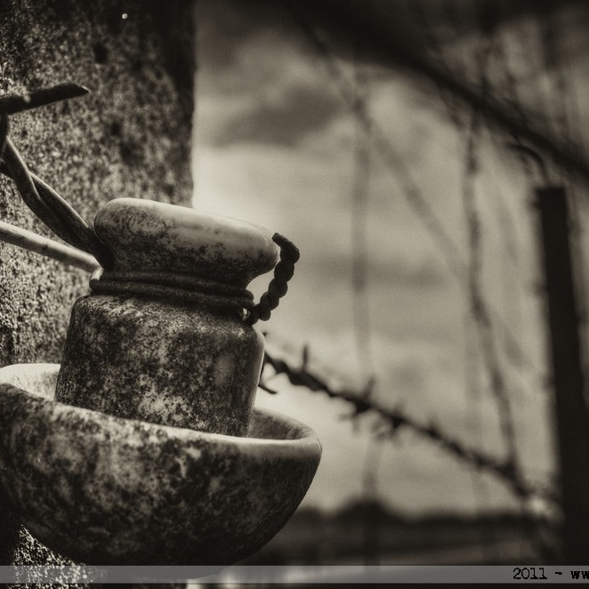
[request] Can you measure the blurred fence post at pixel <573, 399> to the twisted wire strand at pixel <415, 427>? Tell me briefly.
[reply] Roughly 0.90 m in a straight line.
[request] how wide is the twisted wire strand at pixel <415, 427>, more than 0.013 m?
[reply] yes
